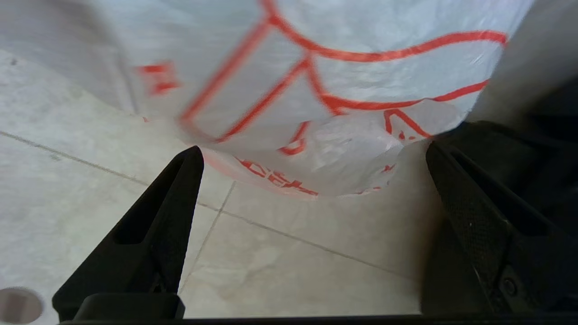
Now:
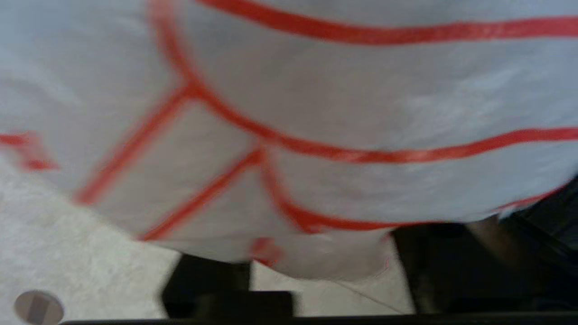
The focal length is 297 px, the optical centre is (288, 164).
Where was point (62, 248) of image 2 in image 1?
[36, 242]
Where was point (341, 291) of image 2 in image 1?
[315, 251]
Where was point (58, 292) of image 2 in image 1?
[35, 287]
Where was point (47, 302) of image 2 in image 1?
[23, 299]
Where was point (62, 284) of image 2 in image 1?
[39, 278]
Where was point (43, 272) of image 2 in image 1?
[16, 269]
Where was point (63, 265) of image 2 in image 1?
[39, 259]
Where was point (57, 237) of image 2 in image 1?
[29, 231]
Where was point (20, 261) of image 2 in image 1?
out of view
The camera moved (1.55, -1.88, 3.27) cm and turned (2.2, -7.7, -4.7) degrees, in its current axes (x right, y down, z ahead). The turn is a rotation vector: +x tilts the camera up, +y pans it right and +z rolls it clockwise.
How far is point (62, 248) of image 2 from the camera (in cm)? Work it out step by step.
In image 1: (36, 242)
Lens distortion: small
Without the rotation = (36, 242) rotated by (-2.2, 7.7, 4.7) degrees = (91, 229)
Disparity in x = 91 − 62 = 29 px
Pixels from centre = 91 − 288 = -197 px
Depth = (focal length × move right − pixels from centre × move ahead) / disparity = (297 × 1.55 − (-197) × 3.27) / 29 = (460.35 − (-644.19)) / 29 = 1104.54 / 29 = 38.1 cm
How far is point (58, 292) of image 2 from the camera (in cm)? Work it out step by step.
In image 1: (35, 287)
Lens distortion: small
Without the rotation = (35, 287) rotated by (-2.2, 7.7, 4.7) degrees = (86, 270)
Disparity in x = 86 − 58 = 28 px
Pixels from centre = 86 − 288 = -202 px
Depth = (focal length × move right − pixels from centre × move ahead) / disparity = (297 × 1.55 − (-202) × 3.27) / 28 = (460.35 − (-660.54)) / 28 = 1120.89 / 28 = 40.0 cm
